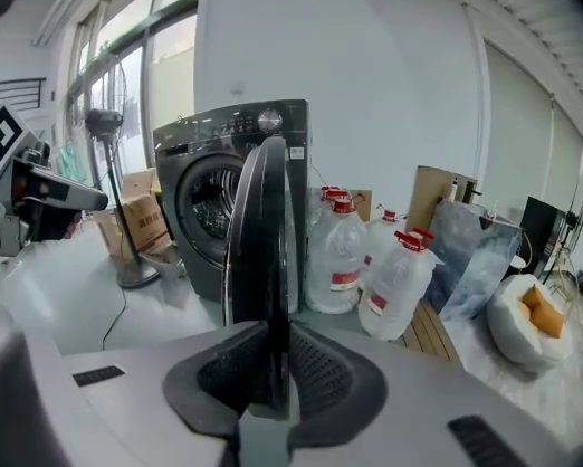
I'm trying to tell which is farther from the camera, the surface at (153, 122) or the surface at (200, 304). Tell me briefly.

That's the surface at (153, 122).

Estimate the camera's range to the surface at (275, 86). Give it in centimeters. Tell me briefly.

About 104.2 cm from the camera.

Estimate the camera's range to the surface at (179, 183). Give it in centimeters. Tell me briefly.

Around 58.7 cm.

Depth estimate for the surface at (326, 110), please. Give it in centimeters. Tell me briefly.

Estimated at 108.3 cm.

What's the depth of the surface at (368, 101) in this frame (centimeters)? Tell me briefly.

Close to 101.8 cm.

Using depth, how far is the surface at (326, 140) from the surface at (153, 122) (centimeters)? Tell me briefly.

About 211.3 cm, straight-line.

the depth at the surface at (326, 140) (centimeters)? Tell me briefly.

117.2 cm, roughly.

